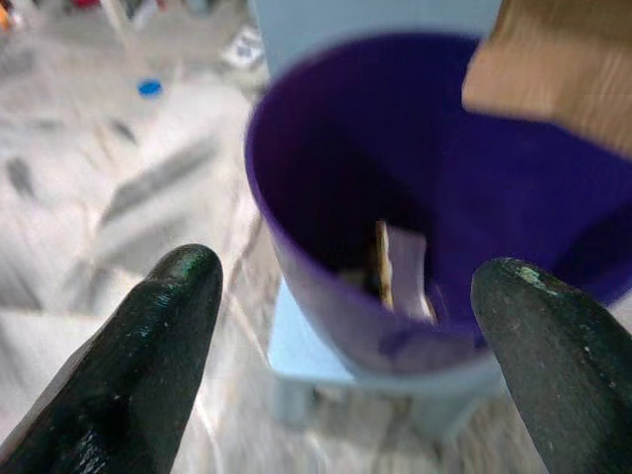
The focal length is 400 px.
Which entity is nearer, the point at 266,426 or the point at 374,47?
the point at 374,47

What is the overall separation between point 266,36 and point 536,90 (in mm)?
327

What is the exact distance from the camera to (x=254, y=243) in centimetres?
91.3

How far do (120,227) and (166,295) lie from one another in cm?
97.5

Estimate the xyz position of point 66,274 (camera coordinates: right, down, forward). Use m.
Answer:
(-0.557, 0.082, 0.878)

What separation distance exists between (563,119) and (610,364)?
0.180 meters

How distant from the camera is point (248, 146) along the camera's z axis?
0.868ft

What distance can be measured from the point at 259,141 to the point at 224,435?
1.938 ft

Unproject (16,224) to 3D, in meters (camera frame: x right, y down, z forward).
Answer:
(-0.724, -0.030, 0.952)

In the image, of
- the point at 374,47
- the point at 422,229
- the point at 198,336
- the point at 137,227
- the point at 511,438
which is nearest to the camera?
the point at 198,336

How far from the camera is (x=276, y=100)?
300mm

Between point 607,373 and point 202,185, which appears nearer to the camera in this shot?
point 607,373

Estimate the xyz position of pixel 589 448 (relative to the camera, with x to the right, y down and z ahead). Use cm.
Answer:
(4.1, 3.3, 6.2)

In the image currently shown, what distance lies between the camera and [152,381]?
62 millimetres

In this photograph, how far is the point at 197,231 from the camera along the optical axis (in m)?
0.931

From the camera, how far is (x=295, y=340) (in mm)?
488

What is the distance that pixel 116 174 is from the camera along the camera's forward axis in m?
1.036

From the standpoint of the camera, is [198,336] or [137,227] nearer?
[198,336]

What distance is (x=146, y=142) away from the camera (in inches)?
43.22

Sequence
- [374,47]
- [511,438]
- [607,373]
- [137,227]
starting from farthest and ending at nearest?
1. [137,227]
2. [511,438]
3. [374,47]
4. [607,373]

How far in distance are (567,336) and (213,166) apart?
1046 millimetres

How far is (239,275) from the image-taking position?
0.869m

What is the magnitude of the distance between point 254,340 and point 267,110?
585 millimetres
